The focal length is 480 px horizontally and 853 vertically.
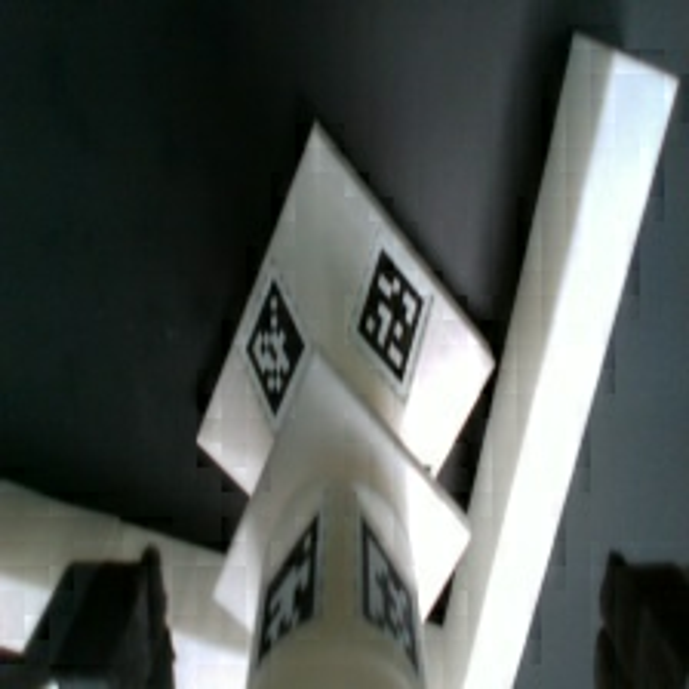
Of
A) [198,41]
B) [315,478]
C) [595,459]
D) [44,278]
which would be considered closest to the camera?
[315,478]

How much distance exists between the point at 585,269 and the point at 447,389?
0.054 m

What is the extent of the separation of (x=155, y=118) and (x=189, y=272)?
0.034m

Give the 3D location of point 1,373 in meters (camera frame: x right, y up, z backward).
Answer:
(-0.144, -0.008, -0.201)

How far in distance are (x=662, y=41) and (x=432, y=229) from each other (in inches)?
3.44

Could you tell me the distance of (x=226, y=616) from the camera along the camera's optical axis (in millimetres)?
202

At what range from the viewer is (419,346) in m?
0.181

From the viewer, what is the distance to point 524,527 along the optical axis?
0.183 m

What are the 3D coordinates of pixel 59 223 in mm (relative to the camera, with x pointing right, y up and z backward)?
(-111, 25, -187)

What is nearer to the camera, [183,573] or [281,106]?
[281,106]

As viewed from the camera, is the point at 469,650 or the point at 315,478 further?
the point at 469,650

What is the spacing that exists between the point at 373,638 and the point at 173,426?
0.131m

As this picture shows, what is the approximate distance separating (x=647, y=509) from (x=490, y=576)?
0.084 metres

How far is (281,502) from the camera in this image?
0.143 m

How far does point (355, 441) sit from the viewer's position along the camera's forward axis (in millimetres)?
138

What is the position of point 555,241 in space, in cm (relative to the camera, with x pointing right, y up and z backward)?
(6.9, 1.8, -16.3)

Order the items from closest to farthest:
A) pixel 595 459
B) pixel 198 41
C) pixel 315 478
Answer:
pixel 315 478 < pixel 198 41 < pixel 595 459

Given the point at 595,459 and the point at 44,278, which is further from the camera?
the point at 595,459

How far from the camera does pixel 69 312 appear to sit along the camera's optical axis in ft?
0.640

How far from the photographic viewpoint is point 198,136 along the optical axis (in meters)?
0.179

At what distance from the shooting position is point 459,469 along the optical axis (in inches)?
8.33

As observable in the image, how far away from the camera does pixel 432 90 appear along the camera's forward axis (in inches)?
6.89

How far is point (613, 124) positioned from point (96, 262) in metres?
0.184
